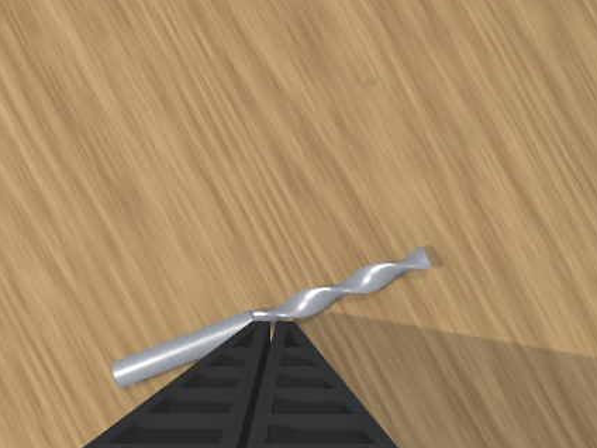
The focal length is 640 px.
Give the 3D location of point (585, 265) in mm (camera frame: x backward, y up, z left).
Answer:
(-120, -8, -55)

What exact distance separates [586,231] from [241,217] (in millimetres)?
66

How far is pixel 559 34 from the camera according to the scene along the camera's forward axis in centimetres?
12.2

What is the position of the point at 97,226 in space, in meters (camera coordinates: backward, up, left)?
(-0.123, 0.000, 0.037)

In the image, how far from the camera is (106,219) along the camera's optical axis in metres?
0.12

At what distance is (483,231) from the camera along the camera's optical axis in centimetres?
12.1

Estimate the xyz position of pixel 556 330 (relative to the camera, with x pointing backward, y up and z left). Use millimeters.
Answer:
(-119, -20, -49)

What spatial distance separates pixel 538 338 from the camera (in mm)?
119

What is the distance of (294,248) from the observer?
12.2 cm

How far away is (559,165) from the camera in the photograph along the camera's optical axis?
121mm

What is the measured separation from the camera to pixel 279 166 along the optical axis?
4.82 inches

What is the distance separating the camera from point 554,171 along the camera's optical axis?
0.12 meters

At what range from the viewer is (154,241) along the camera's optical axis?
0.402 ft
